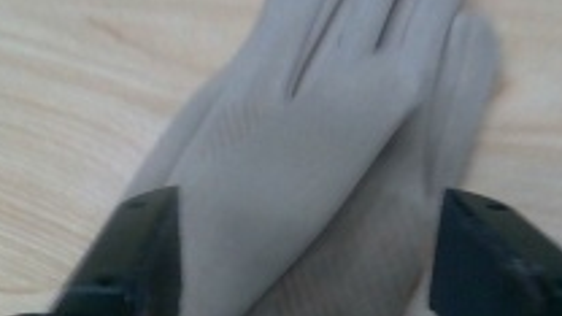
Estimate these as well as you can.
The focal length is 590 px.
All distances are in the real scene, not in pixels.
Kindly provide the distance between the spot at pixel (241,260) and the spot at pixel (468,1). roughly 10.7 centimeters
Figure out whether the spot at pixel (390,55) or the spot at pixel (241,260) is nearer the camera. the spot at pixel (241,260)
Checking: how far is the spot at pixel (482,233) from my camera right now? roughly 8.7 centimeters
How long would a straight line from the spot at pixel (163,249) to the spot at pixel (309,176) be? roughly 7.0 centimeters
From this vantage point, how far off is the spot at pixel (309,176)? roughly 15.2 centimeters
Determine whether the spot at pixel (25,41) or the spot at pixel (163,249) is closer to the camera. the spot at pixel (163,249)
